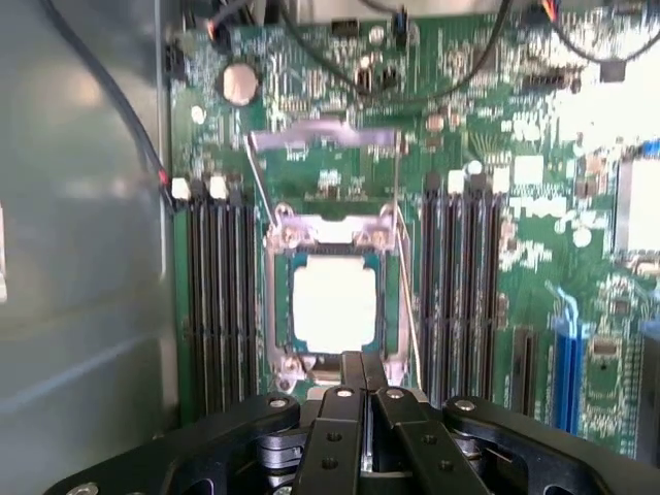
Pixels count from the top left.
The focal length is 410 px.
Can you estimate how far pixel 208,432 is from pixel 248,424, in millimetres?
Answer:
About 9 mm
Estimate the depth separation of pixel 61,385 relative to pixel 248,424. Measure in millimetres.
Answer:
About 58 mm
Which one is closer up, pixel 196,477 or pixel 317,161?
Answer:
Pixel 196,477
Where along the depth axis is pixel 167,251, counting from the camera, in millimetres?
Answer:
About 223 mm
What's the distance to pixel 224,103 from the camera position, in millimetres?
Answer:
About 217 mm
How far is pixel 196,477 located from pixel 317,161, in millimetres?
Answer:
About 162 mm
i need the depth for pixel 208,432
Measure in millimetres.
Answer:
About 91 mm
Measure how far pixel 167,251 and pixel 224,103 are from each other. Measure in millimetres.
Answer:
About 86 mm
